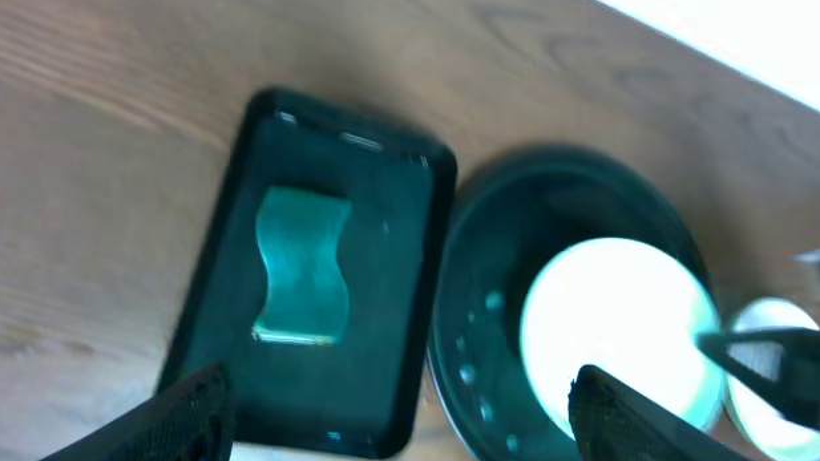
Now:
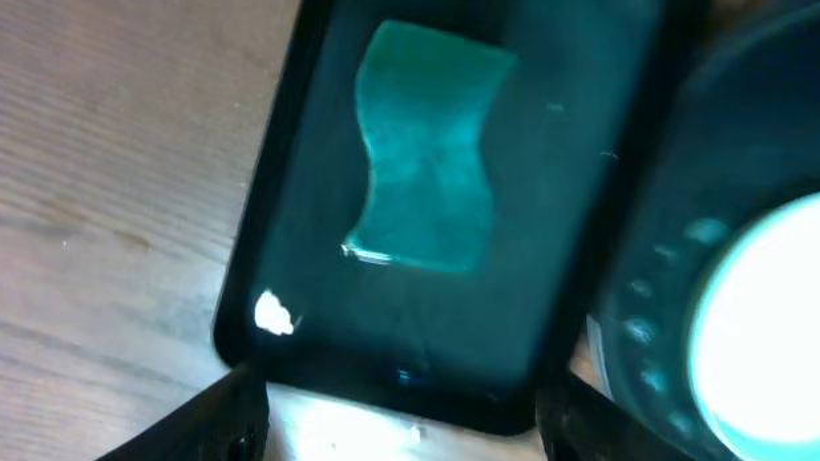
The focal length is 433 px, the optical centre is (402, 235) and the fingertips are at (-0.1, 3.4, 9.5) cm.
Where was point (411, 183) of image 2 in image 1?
[295, 284]
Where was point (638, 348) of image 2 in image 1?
[466, 387]
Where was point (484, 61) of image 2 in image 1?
[334, 207]
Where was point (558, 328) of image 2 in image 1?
[407, 378]
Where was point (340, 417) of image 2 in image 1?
out of view
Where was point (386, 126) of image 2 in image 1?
[277, 250]
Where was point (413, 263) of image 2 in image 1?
[301, 338]
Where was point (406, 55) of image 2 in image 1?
[287, 206]
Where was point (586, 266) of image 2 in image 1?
[418, 330]
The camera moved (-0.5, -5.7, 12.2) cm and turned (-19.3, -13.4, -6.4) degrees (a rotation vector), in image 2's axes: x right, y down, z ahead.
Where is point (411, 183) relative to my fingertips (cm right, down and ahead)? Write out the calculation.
Match in image 1: (295, 284)
Lens distortion: small
Corrected for the turn = (295, 284) rotated by (19.3, 13.4, 6.4) degrees = (401, 130)
Shift in y = 130 − 183 = -53 px
Pixels from centre = 130 − 235 = -105 px
Depth = (focal length × move down − pixels from centre × move ahead) / shift = (433 × (-5.7) − (-105) × 12.2) / (-53) = (-2468.1 − (-1281)) / (-53) = -1187.1 / (-53) = 22.4 cm
Right of the camera = (x − centre x) × depth / focal length = (411 − 402) × 22.4 / 433 = 0.5 cm
Down from the camera = (y − centre y) × depth / focal length = (183 − 235) × 22.4 / 433 = -2.7 cm
From the fingertips = (right, down, depth) − fingertips = (0.5, -2.7, 22.4) − (-0.1, 3.4, 9.5) = (0.6, -6.1, 12.9) cm
Between the fingers? no
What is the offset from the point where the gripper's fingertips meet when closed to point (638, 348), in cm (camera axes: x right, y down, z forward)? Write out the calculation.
Match in image 1: (466, 387)
Lens distortion: small
Corrected for the turn = (466, 387) rotated by (19.3, 13.4, 6.4) degrees = (559, 251)
Shift in y = 251 − 348 = -97 px
Pixels from centre = 251 − 235 = 16 px
Depth = (focal length × move down − pixels from centre × move ahead) / shift = (433 × (-5.7) − 16 × 12.2) / (-97) = (-2468.1 − 195.2) / (-97) = -2663.3 / (-97) = 27.5 cm
Right of the camera ≈ 15.2 cm
Down from the camera ≈ 7.2 cm
From the fingertips = (right, down, depth) − fingertips = (15.2, 7.2, 27.5) − (-0.1, 3.4, 9.5) = (15.3, 3.8, 18.0) cm
Between the fingers? no
